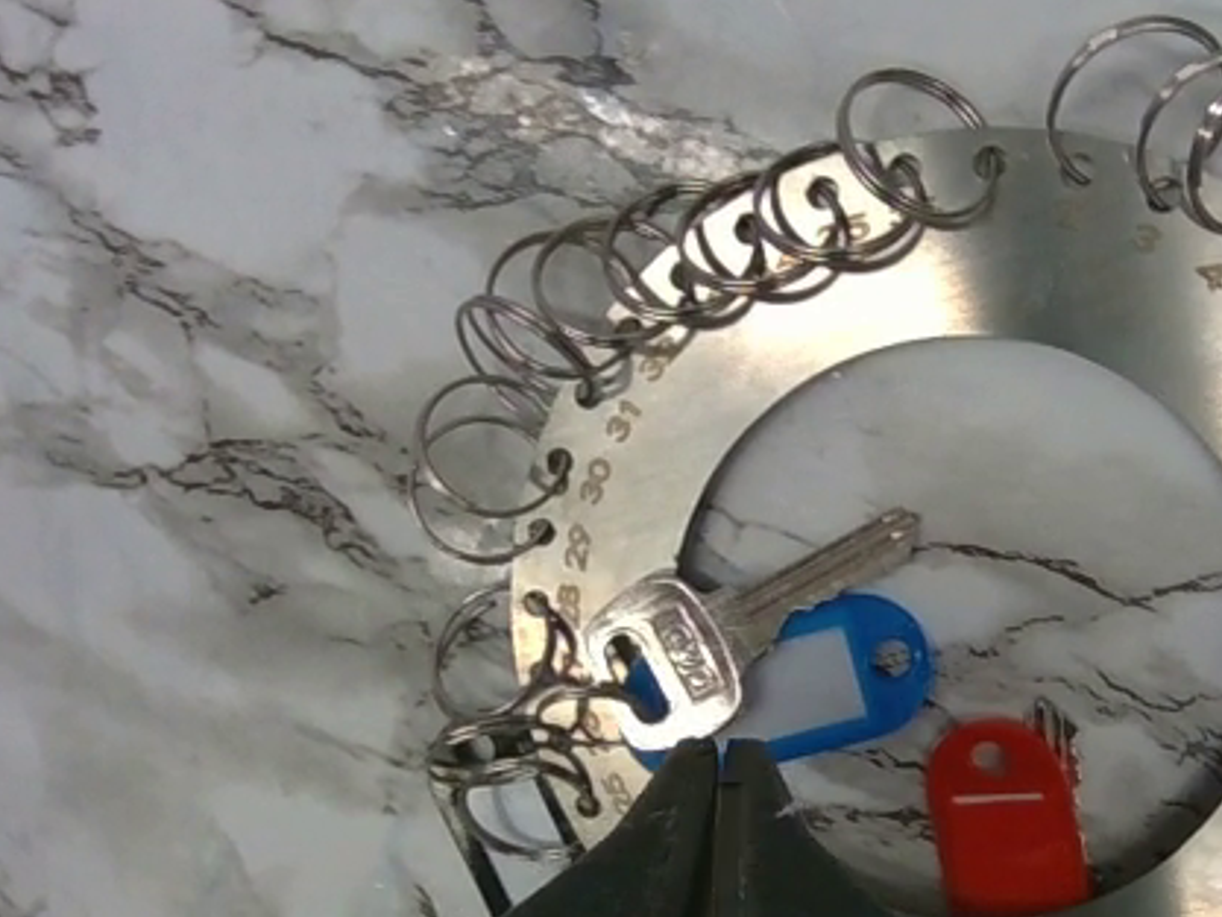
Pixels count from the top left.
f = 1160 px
**Question:** Cropping away the upper part of the picture bit by bit, which of the silver key at pixel (695, 637) or the red tag at pixel (1009, 842) is the last to remain?
**Answer:** The red tag

**Question:** To drag the red tag at pixel (1009, 842) away from the silver key at pixel (695, 637), should I pull it rightward in the picture?
**Answer:** Yes

**Question:** If we keep only the pixel columns to the right of the silver key at pixel (695, 637)'s center, is the red tag at pixel (1009, 842)'s center kept?
**Answer:** Yes

**Question:** Sorting the red tag at pixel (1009, 842) and the silver key at pixel (695, 637) by pixel row counted from the top, smallest first, which ends up first in the list: the red tag at pixel (1009, 842) or the silver key at pixel (695, 637)?
**Answer:** The silver key

